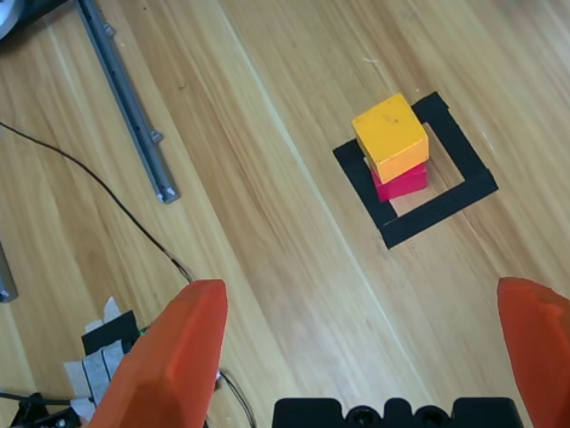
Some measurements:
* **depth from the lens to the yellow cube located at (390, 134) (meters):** 0.32
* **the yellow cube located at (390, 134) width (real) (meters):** 0.04
